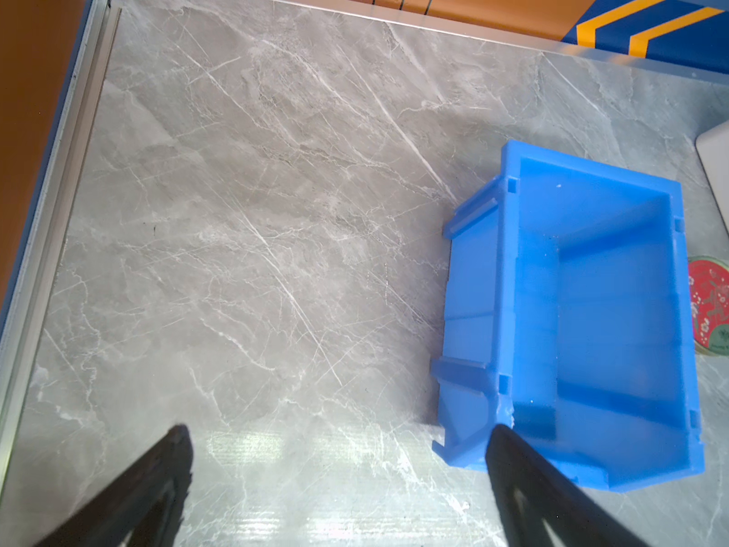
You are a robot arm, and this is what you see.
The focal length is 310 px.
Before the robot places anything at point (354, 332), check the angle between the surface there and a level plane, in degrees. 0 deg
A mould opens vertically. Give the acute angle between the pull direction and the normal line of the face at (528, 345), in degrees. 0 deg
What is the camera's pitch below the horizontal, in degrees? 75 deg
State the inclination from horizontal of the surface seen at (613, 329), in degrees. 90 deg
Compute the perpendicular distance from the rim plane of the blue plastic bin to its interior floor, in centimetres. 10.9 cm
